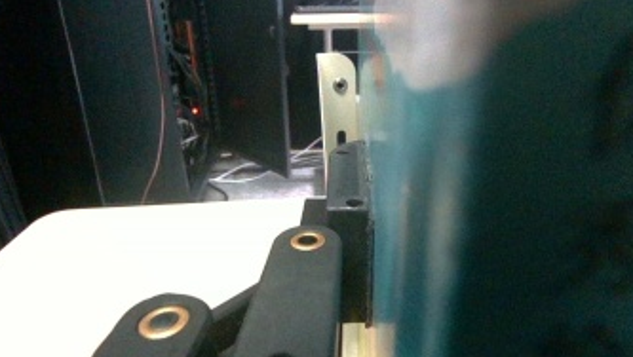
Operator: Range to the spot at pixel (19, 249)? Round it.
Robot: Approximately 0.4 metres
Operator: Range to the spot at pixel (181, 23)? Round it.
Robot: Approximately 1.8 metres
Operator: Work out which of the spot at pixel (37, 240) and the spot at pixel (229, 122) is closer to the camera.
Robot: The spot at pixel (37, 240)
Operator: Which lies at the greater depth: the spot at pixel (280, 354) or the spot at pixel (251, 183)?
Robot: The spot at pixel (251, 183)
Operator: Need depth of the spot at pixel (276, 187) from the camera. Round it.
Robot: Approximately 1.9 metres
Operator: For the log: distance between the spot at pixel (251, 183) and the spot at pixel (37, 240)? Round it.
Robot: Approximately 1.5 metres
